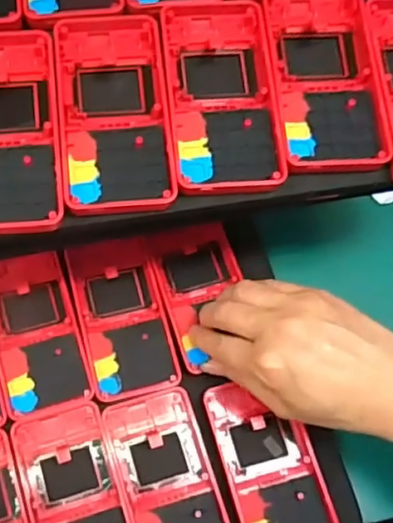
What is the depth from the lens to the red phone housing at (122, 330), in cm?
42.4
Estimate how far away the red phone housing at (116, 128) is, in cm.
33.6
